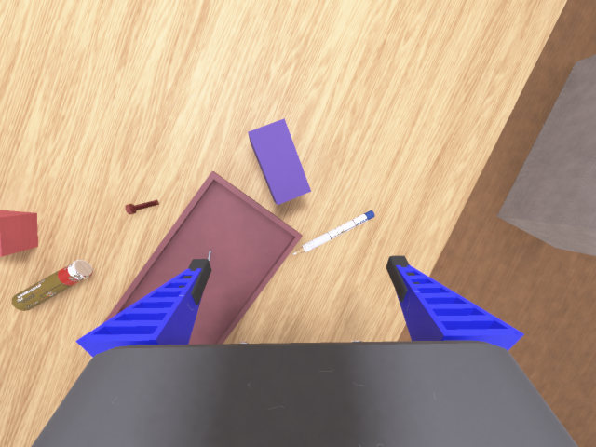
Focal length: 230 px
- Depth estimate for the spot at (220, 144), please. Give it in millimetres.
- 265 millimetres
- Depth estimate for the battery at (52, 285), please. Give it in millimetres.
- 241 millimetres
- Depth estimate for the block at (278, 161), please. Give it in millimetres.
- 226 millimetres
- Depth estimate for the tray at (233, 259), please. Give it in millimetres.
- 285 millimetres
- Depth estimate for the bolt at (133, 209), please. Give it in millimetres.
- 254 millimetres
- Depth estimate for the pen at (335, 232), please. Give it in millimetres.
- 294 millimetres
